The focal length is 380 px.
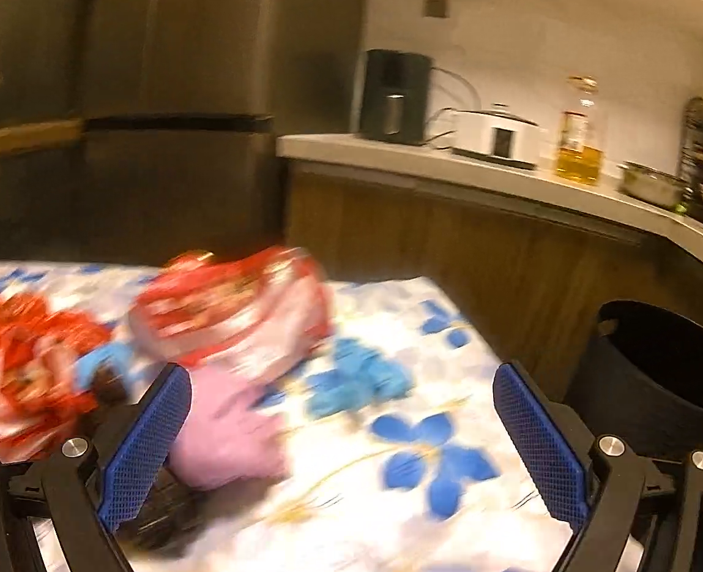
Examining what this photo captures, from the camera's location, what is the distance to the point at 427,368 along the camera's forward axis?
0.37 meters

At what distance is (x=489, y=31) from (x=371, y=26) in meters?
0.44

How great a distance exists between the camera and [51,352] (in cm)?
17.1

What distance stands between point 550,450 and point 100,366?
9.44 inches

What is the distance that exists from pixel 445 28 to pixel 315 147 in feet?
2.56

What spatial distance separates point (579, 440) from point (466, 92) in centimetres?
136.4

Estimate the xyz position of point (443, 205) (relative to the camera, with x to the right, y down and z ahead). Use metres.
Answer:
(0.212, -0.183, 0.836)

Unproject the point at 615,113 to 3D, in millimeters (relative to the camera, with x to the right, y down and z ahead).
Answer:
(978, -611, 1029)

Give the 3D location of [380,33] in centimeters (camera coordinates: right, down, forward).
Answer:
(11.5, -94.1, 118.8)

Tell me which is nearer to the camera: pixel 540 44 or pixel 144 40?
pixel 144 40

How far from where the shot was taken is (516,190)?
75.8cm

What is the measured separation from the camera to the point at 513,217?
0.80 meters

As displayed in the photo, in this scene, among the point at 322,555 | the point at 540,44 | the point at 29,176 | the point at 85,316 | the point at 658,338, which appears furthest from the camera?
the point at 540,44

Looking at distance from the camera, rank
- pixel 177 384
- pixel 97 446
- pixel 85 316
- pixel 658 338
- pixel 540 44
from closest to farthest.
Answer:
pixel 97 446 < pixel 177 384 < pixel 85 316 < pixel 658 338 < pixel 540 44

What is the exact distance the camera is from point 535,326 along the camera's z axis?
0.87 meters

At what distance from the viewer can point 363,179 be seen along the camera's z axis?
87.0 centimetres

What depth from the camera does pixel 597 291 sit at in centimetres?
78.6

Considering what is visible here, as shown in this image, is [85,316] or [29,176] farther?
[29,176]

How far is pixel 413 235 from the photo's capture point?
88.4 cm

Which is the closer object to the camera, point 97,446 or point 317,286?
point 97,446

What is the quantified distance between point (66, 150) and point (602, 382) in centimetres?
149.9

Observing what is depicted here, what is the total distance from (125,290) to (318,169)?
0.61m

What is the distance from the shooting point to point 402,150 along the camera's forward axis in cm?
86.4
